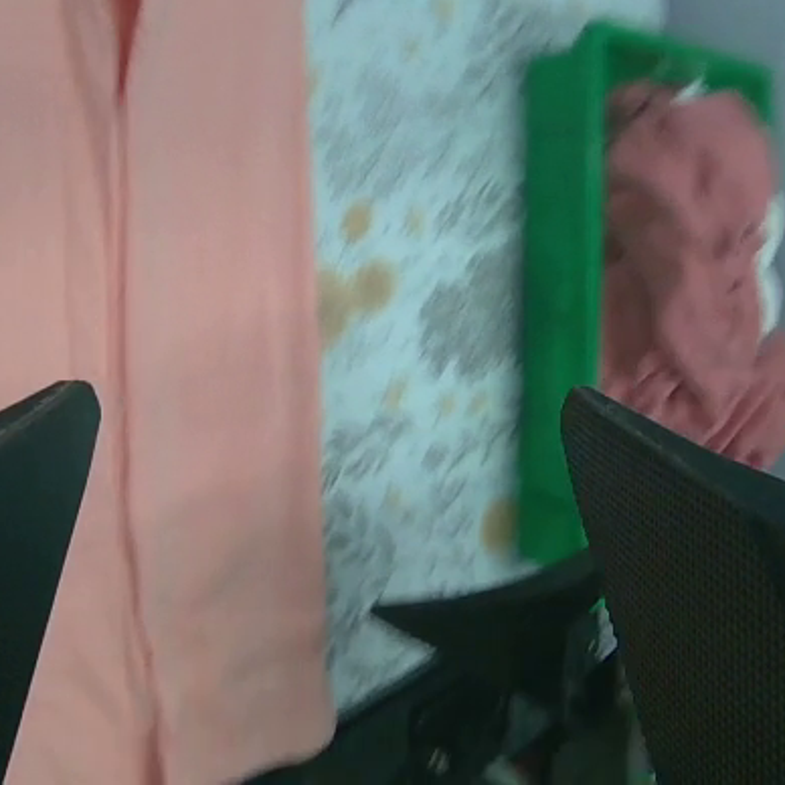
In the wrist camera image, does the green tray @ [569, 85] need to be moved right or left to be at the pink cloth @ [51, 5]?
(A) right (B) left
B
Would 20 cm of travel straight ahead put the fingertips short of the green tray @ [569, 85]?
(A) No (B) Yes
B
